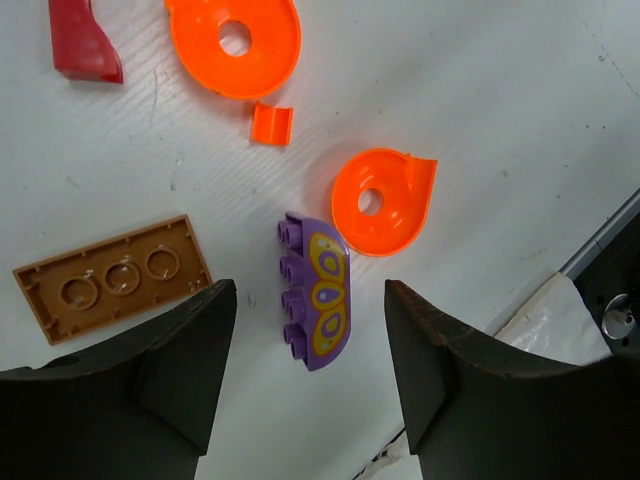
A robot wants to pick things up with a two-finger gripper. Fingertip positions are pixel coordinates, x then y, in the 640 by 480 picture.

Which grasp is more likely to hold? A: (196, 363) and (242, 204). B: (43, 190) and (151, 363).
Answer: B

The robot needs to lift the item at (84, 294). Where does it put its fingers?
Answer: [[96, 210], [150, 333]]

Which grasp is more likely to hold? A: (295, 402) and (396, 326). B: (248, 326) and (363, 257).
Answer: B

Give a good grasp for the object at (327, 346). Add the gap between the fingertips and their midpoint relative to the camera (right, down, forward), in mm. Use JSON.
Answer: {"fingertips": [[257, 287], [357, 277]], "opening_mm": 47, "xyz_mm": [-6, 16, 178]}

